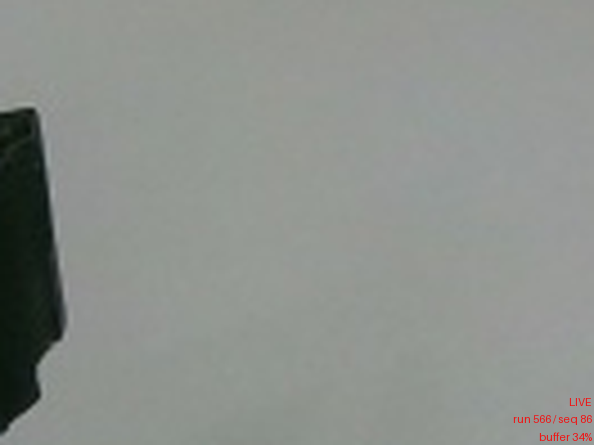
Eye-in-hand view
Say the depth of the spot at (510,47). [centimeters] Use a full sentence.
The range from the camera to the spot at (510,47) is 27.3 centimetres.
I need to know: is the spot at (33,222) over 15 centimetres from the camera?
No
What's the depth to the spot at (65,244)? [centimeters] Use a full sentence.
The scene depth at the spot at (65,244) is 23.3 centimetres.
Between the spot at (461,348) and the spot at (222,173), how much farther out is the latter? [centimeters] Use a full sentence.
Along the viewing axis, the spot at (222,173) lies beyond the spot at (461,348) by 4.6 centimetres.
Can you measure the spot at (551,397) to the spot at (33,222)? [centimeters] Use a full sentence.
Going straight from the spot at (551,397) to the spot at (33,222) covers 13.3 centimetres.
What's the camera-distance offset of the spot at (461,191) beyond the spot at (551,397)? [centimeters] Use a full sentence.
Relative to the camera, the spot at (461,191) is deeper than the spot at (551,397) by 4.3 centimetres.
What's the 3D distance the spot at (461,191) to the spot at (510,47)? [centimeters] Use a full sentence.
Measured in 3D, the distance from the spot at (461,191) to the spot at (510,47) is 6.2 centimetres.
